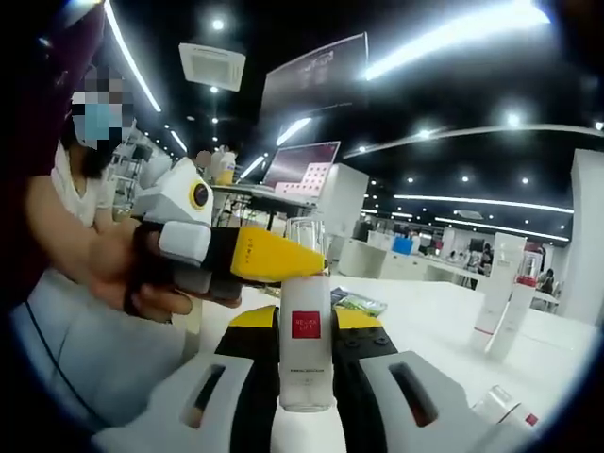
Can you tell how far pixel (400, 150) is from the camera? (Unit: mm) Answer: I'd say 3485 mm.
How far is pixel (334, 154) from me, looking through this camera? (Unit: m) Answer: 0.65 m, roughly.
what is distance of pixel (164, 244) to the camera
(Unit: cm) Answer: Looks like 10 cm.
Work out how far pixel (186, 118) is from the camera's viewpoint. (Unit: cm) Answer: Roughly 380 cm.
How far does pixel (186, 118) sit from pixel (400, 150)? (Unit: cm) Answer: I'd say 498 cm.
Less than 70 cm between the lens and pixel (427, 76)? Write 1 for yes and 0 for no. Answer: 0
